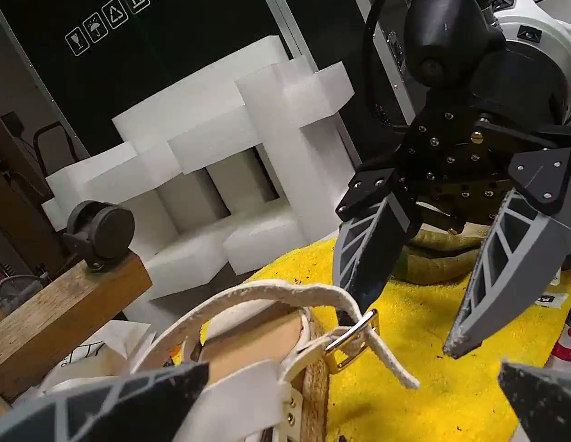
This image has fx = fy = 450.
Point (139, 227) further away than point (279, 66)?
Answer: Yes
Of the two, point (545, 322) and point (33, 56), which is closest to the camera?
Answer: Point (545, 322)
What's the distance from my viewpoint to point (102, 292), in centimetres?
Answer: Roughly 35.9 centimeters
For this image, determine the depth of point (111, 257). I need it in centimetres.
Answer: Roughly 35.4 centimeters
how far is point (102, 292) from point (111, 257) in real life
I need it in centimetres.
Answer: Roughly 3.0 centimeters
What's the depth of point (150, 157) in this frame, in centimetres?
Answer: Roughly 107.6 centimeters
Give me the direct distance from point (279, 66) to point (139, 227). I need it in centimetres.
Answer: Roughly 60.2 centimeters
